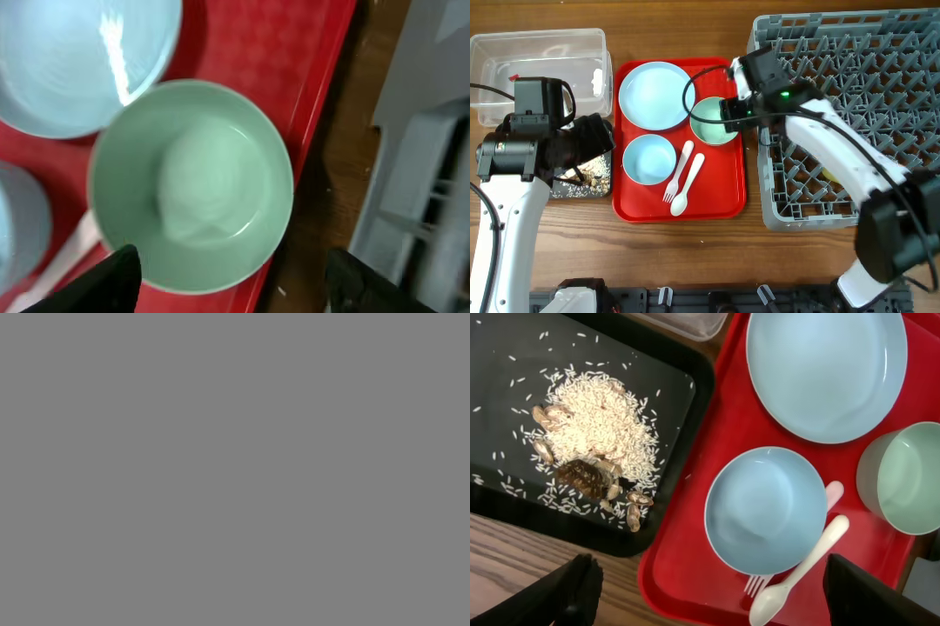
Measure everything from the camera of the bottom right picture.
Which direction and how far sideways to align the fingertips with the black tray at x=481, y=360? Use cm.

19.3cm left

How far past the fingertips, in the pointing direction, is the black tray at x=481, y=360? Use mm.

183mm

